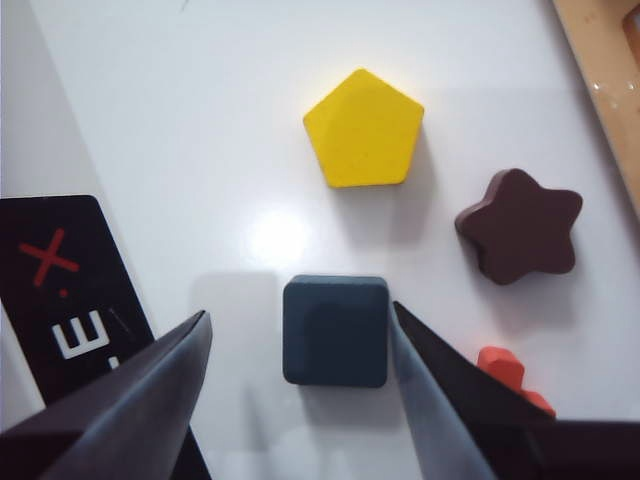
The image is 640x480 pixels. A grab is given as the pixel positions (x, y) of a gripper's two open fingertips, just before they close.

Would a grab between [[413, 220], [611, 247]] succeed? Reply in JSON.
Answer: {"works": true}

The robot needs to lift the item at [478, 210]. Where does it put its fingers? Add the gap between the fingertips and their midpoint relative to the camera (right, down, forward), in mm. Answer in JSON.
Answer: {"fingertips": [[475, 310], [546, 140]], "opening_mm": 55, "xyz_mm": [56, -4, 140]}

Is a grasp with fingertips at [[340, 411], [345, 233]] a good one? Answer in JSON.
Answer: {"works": true}

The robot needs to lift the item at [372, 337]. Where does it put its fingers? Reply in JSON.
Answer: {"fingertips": [[257, 320], [423, 327]]}

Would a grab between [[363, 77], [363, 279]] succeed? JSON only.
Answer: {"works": false, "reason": "blocked"}

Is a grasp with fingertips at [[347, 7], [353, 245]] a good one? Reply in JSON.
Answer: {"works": true}

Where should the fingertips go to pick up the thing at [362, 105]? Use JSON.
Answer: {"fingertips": [[288, 172], [450, 82]]}

